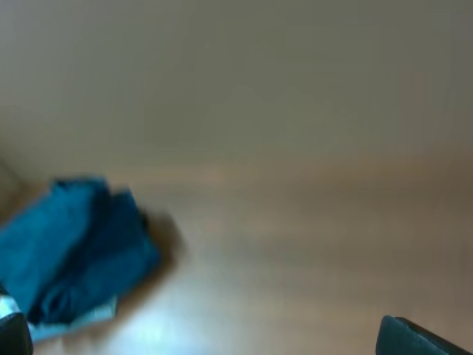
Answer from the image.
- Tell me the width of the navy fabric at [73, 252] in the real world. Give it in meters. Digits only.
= 0.248
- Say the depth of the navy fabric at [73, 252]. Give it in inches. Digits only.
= 23.1
